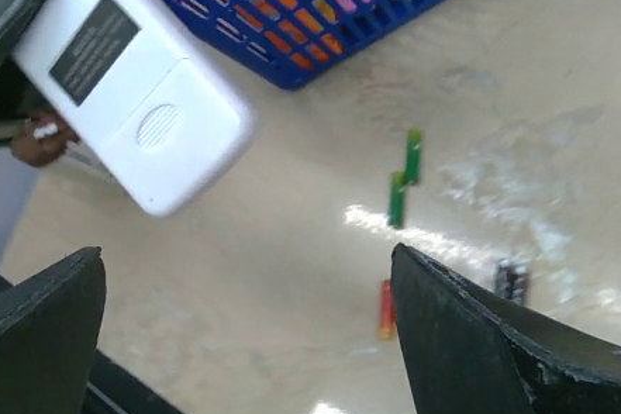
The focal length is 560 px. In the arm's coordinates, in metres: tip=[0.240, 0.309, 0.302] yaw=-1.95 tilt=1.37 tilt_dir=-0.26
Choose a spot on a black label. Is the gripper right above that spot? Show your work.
Black label: at (95, 48)
Where the gripper would land: (472, 380)
Error right in the image ≈ -0.045 m
Error up in the image ≈ 0.076 m
Image right, in the arm's axes = (cos(yaw), sin(yaw)) = (cos(-1.95), sin(-1.95)) = (-0.370, -0.929)
Image up, in the arm's axes = (-sin(yaw), cos(yaw)) = (0.929, -0.370)
Move = error right · image right + error up · image up = -0.045 · (-0.370, -0.929) + 0.076 · (0.929, -0.370) = (0.087, 0.014) m
New position = tip + move = (0.240, 0.309) + (0.087, 0.014) = (0.327, 0.323) m
Distance to move = √(0.087² + 0.014²) = 0.088 m
Lined up (within 0.02 m)? 0.088 ≥ 0.02, so no
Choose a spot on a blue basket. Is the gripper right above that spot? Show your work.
Blue basket: at (382, 0)
Where the gripper would land: (472, 380)
Error right in the image ≈ -0.005 m
Error up in the image ≈ 0.281 m
Image right, in the arm's axes = (cos(yaw), sin(yaw)) = (cos(-1.95), sin(-1.95)) = (-0.370, -0.929)
Image up, in the arm's axes = (-sin(yaw), cos(yaw)) = (0.929, -0.370)
Move = error right · image right + error up · image up = -0.005 · (-0.370, -0.929) + 0.281 · (0.929, -0.370) = (0.263, -0.099) m
New position = tip + move = (0.240, 0.309) + (0.263, -0.099) = (0.503, 0.210) m
Distance to move = √(0.263² + (-0.099)²) = 0.281 m
Lined up (within 0.02 m)? 0.281 ≥ 0.02, so no
